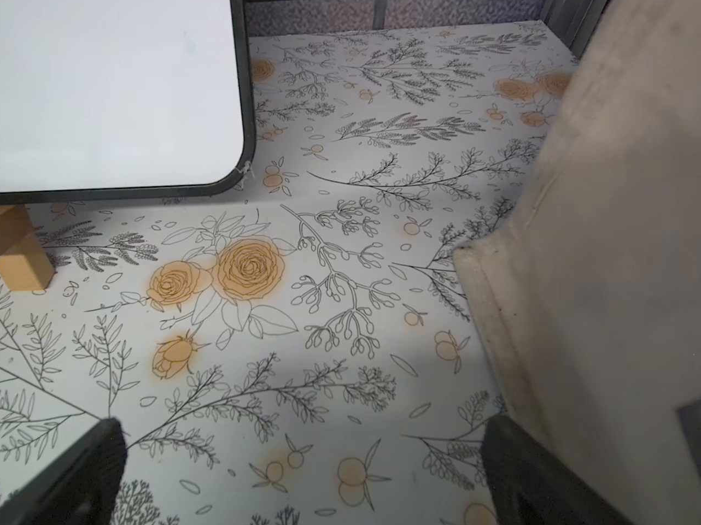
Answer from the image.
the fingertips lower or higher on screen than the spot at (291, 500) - higher
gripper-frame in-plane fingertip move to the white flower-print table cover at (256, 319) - 2.3 centimeters to the left / 3.3 centimeters down
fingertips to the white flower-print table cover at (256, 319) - 9.2 centimeters
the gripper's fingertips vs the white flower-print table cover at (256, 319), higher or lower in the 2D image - lower
